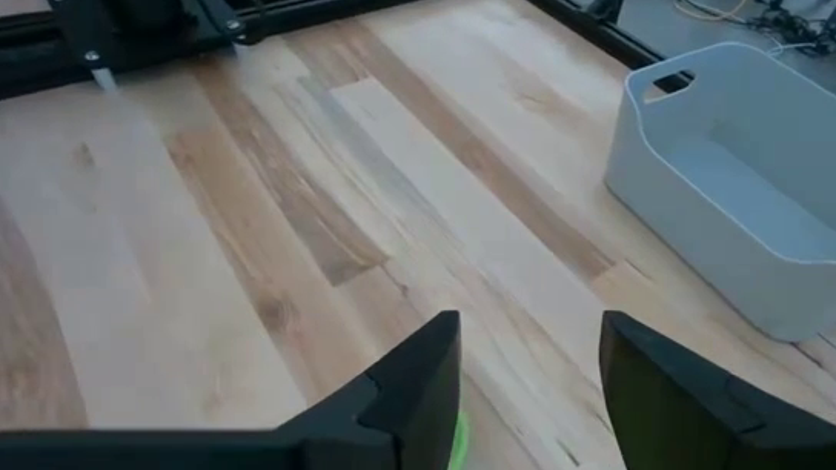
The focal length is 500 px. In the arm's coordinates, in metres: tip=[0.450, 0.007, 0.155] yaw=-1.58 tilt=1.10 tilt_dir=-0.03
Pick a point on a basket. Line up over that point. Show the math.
Basket: at (802, 205)
Spot straight below the gripper: below the image
Offset right in the image ~ 0.239 m
Offset up in the image ~ 0.224 m
Image right, in the arm's axes = (cos(yaw), sin(yaw)) = (cos(-1.58), sin(-1.58)) = (-0.009, -1.000)
Image up, in the arm's axes = (-sin(yaw), cos(yaw)) = (1.000, -0.009)
Move = offset right * image right + offset up * image up = 0.239 * (-0.009, -1.000) + 0.224 * (1.000, -0.009) = (0.222, -0.241) m
Target = tip + move = (0.450, 0.007) + (0.222, -0.241) = (0.672, -0.234) m
Length of the move = sqrt(0.222**2 + (-0.241)**2) = 0.328 m
Lined up before the move (within 0.02 m)? 0.328 >= 0.02, so no
